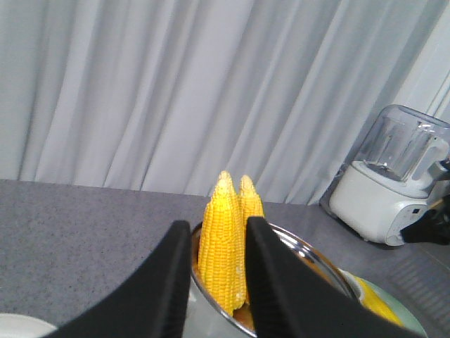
**How far apart sideways are the gripper tips and the white plate at (15, 325), and in what direction (centimeters)?**
21.8 left

**From the fingertips, how far forward (along the gripper axis) is the white plate at (15, 325) (centimeters)? Leave out the unit.**
19.0

**Which way in the onboard image, up or down, gets the tool pointing at the white plate at (15, 325)?**
down

